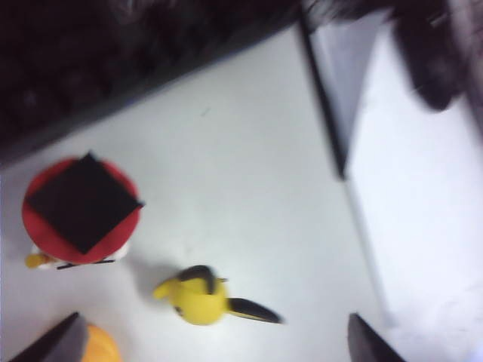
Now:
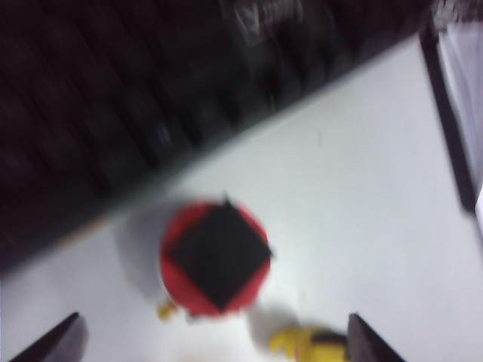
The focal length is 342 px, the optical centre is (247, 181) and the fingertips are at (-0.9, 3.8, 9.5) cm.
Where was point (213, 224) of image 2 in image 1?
[74, 175]
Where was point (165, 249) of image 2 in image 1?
[26, 199]
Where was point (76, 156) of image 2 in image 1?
out of view
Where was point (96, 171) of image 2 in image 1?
out of view
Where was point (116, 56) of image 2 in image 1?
out of view
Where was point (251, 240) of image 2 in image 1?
[116, 191]
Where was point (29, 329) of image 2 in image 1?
out of view
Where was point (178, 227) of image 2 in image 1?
[40, 179]
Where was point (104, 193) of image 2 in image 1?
out of view
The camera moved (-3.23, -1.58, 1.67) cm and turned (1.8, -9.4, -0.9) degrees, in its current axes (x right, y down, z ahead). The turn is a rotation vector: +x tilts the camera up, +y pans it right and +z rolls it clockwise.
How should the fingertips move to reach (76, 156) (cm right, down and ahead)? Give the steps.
In image 1: out of view, so can't triangulate
Estimated depth ≈ 14.4 cm
Right of the camera = (x − centre x) × depth ÷ focal length = (76 − 247) × 14.4 ÷ 342 = -7.2 cm
Down from the camera = (y − centre y) × depth ÷ focal length = (156 − 181) × 14.4 ÷ 342 = -1.1 cm
From the fingertips = (right, down, depth) − fingertips = (-7.2, -1.1, 14.4) − (-0.9, 3.8, 9.5) = (-6.3, -4.9, 4.9) cm
Would closing now pinch that exact spot? no
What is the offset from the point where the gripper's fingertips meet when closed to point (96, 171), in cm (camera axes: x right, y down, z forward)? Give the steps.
In image 1: out of view, so can't triangulate
Estimated depth ≈ 14.6 cm
Right of the camera = (x − centre x) × depth ÷ focal length = (96 − 247) × 14.6 ÷ 342 = -6.4 cm
Down from the camera = (y − centre y) × depth ÷ focal length = (171 − 181) × 14.6 ÷ 342 = -0.4 cm
From the fingertips = (right, down, depth) − fingertips = (-6.4, -0.4, 14.6) − (-0.9, 3.8, 9.5) = (-5.5, -4.2, 5.1) cm
Would closing now pinch that exact spot? no
